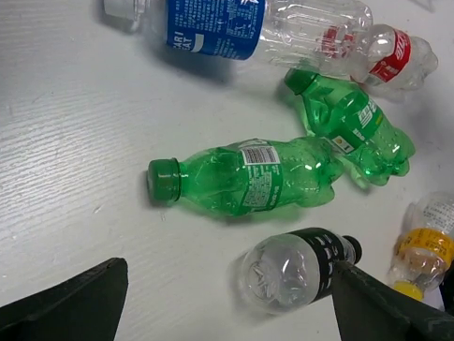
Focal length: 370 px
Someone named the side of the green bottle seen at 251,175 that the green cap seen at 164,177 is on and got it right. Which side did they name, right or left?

left

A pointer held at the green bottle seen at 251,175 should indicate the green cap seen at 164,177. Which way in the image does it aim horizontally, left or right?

left

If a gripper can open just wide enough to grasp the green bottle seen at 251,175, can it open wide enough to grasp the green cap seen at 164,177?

yes

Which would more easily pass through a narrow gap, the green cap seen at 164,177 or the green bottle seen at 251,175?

the green cap

